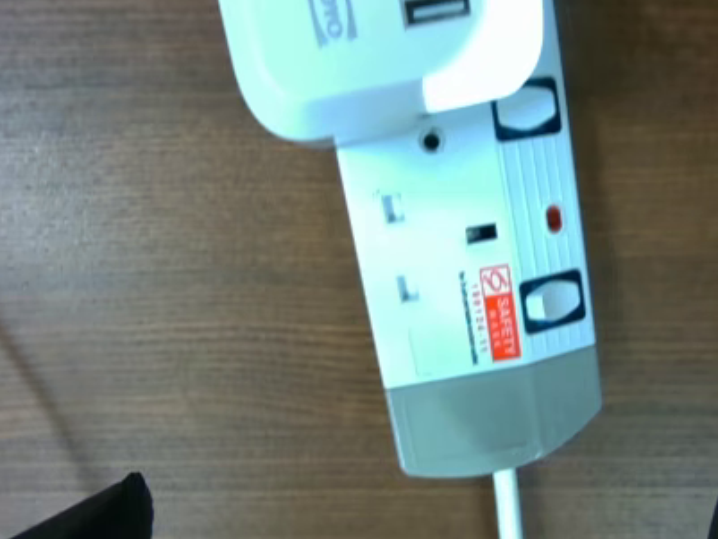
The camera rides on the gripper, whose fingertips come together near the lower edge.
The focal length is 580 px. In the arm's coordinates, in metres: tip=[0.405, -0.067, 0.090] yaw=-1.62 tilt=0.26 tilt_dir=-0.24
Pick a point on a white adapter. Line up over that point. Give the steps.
White adapter: pixel (403, 68)
Where the gripper would land: (419, 375)
Offset right in the image ≈ -0.005 m
Offset up in the image ≈ 0.078 m
Image right, in the arm's axes = (cos(yaw), sin(yaw)) = (cos(-1.62), sin(-1.62)) = (-0.049, -0.999)
Image up, in the arm's axes = (-sin(yaw), cos(yaw)) = (0.999, -0.049)
Move = offset right * image right + offset up * image up = -0.005 * (-0.049, -0.999) + 0.078 * (0.999, -0.049) = (0.078, 0.001) m
Target = tip + move = (0.405, -0.067) + (0.078, 0.001) = (0.483, -0.066) m
Distance to move = sqrt(0.078^2 + 0.001^2) = 0.078 m
Already lined up (within 0.02 m)? 0.078 >= 0.02, so no
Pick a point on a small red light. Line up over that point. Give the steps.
Small red light: pixel (554, 215)
Where the gripper would land: (419, 375)
Offset right in the image ≈ 0.038 m
Offset up in the image ≈ 0.046 m
Image right, in the arm's axes = (cos(yaw), sin(yaw)) = (cos(-1.62), sin(-1.62)) = (-0.049, -0.999)
Image up, in the arm's axes = (-sin(yaw), cos(yaw)) = (0.999, -0.049)
Move = offset right * image right + offset up * image up = 0.038 * (-0.049, -0.999) + 0.046 * (0.999, -0.049) = (0.044, -0.040) m
Target = tip + move = (0.405, -0.067) + (0.044, -0.040) = (0.449, -0.107) m
Distance to move = sqrt(0.044^2 + (-0.040)^2) = 0.059 m
Already lined up (within 0.02 m)? 0.059 >= 0.02, so no
